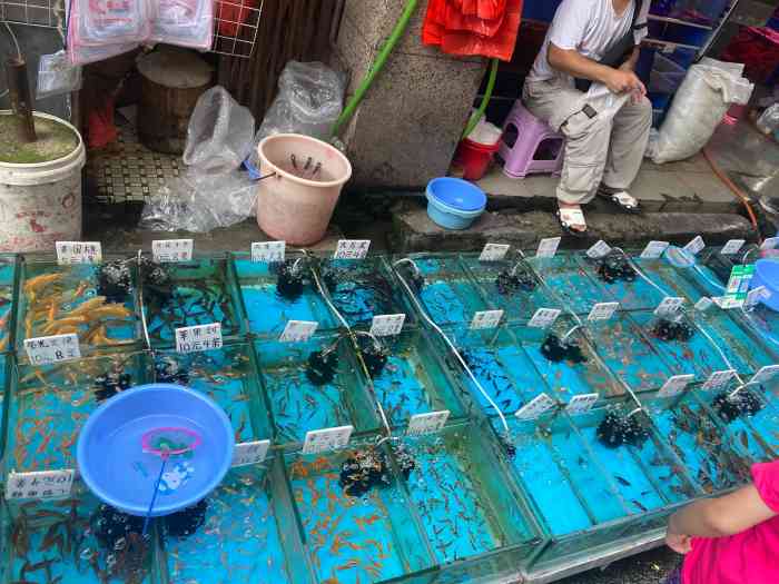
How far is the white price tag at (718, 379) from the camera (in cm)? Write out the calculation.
Edge pixels: (702, 384), (735, 375)
Physical span ~ 17.8 cm
Apparent span = sqrt((735 - 702)**2 + (384 - 375)**2) = 34 px
Focal length ~ 580 px
Depth = focal length * physical span / apparent span = 580 * 17.8 / 34 = 303.6 cm
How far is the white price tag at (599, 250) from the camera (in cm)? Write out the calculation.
Edge pixels: (589, 258), (607, 243)
Physical span ~ 14.9 cm
Apparent span = sqrt((607 - 589)**2 + (258 - 243)**2) = 23 px
Depth = focal length * physical span / apparent span = 580 * 14.9 / 23 = 375.7 cm
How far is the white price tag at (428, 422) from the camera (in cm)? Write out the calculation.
Edge pixels: (407, 425), (447, 419)
Physical span ~ 16.7 cm
Apparent span = sqrt((447 - 407)**2 + (425 - 419)**2) = 40 px
Depth = focal length * physical span / apparent span = 580 * 16.7 / 40 = 242.2 cm
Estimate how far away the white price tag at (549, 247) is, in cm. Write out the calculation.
Edge pixels: (535, 256), (560, 237)
Physical span ~ 19.5 cm
Apparent span = sqrt((560 - 535)**2 + (256 - 237)**2) = 31 px
Depth = focal length * physical span / apparent span = 580 * 19.5 / 31 = 364.8 cm
